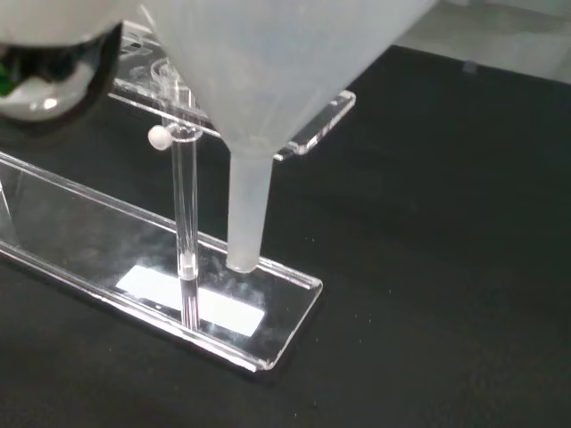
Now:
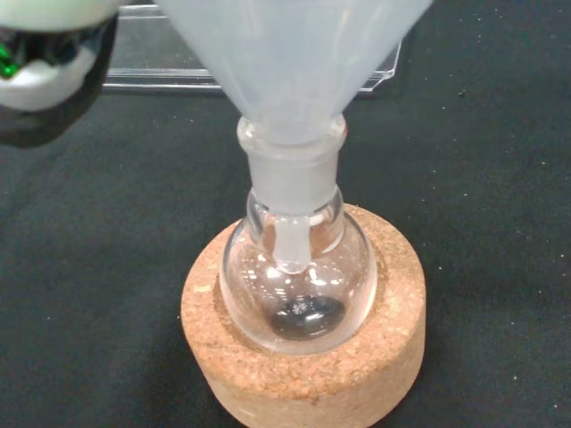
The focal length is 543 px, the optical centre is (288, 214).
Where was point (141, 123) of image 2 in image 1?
[74, 337]
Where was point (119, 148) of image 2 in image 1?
[47, 360]
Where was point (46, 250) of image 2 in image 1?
out of view
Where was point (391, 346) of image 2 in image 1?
out of view
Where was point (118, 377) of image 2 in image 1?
out of view
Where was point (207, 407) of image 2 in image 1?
out of view
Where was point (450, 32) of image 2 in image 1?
[339, 328]
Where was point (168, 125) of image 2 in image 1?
[92, 348]
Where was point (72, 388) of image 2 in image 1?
out of view
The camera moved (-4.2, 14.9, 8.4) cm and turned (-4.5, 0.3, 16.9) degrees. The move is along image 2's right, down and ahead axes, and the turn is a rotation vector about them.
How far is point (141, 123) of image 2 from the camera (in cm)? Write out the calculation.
In image 1: (74, 337)
Lens distortion: small
With the camera's turn undone = (74, 337) rotated by (4.5, -0.3, -16.9) degrees = (113, 350)
Disparity in y = 350 − 123 = 227 px
Pixels from centre = 350 − 214 = 136 px
Depth = (focal length × move down − pixels from centre × move ahead) ÷ disparity = (543 × 14.9 − 136 × 8.4) ÷ 227 = (8090.7 − 1142.4) ÷ 227 = 6948.3 ÷ 227 = 30.6 cm
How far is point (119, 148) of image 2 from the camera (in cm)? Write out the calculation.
In image 1: (47, 360)
Lens distortion: small
With the camera's turn undone = (47, 360) rotated by (4.5, -0.3, -16.9) degrees = (95, 378)
Disparity in y = 378 − 148 = 230 px
Pixels from centre = 378 − 214 = 164 px
Depth = (focal length × move down − pixels from centre × move ahead) ÷ disparity = (543 × 14.9 − 164 × 8.4) ÷ 230 = (8090.7 − 1377.6) ÷ 230 = 6713.1 ÷ 230 = 29.2 cm
